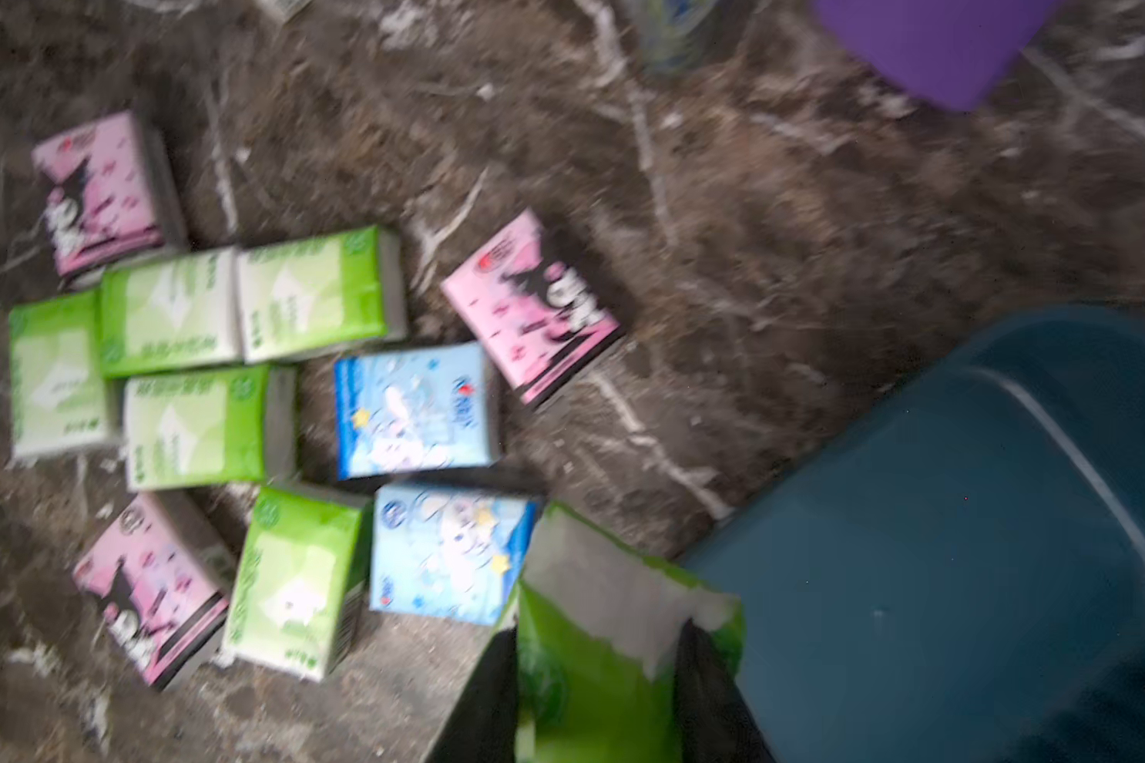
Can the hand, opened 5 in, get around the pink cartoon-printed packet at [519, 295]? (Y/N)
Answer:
Y
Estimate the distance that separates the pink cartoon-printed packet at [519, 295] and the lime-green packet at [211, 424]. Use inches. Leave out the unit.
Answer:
6.2
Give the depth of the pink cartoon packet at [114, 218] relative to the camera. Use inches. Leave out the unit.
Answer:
10.3
